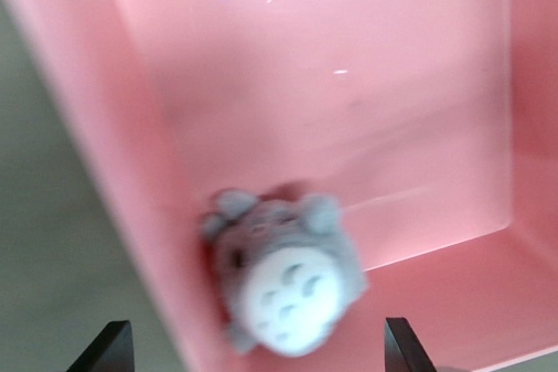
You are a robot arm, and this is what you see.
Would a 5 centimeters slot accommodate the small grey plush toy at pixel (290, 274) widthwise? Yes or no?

no

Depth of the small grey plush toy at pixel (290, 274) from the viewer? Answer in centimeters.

22.8 centimeters.

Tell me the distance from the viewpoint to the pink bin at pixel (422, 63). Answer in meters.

Somewhere near 0.263 meters.

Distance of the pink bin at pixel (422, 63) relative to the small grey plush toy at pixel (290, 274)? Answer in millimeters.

It's about 151 millimeters.

